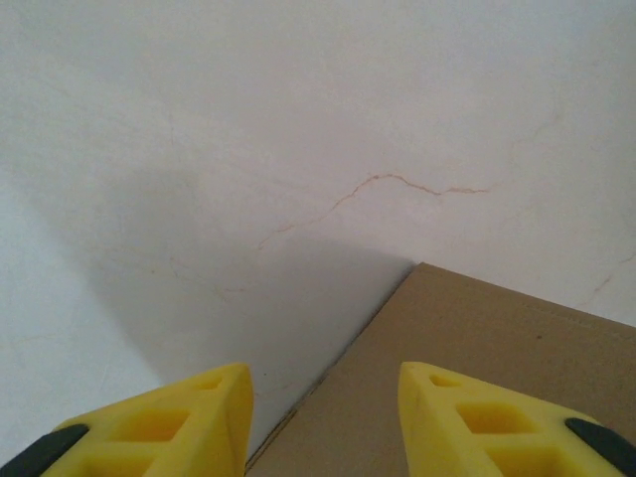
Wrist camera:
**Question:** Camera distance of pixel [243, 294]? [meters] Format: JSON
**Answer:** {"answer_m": 0.16}

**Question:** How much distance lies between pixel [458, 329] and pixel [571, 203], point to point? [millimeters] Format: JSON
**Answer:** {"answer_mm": 148}

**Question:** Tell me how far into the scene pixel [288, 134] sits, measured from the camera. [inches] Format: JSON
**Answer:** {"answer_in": 6}

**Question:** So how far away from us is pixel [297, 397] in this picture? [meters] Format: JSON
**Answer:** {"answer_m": 0.18}

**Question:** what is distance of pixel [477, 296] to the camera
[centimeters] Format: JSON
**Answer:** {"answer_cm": 15}

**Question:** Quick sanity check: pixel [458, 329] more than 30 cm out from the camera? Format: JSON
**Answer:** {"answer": false}

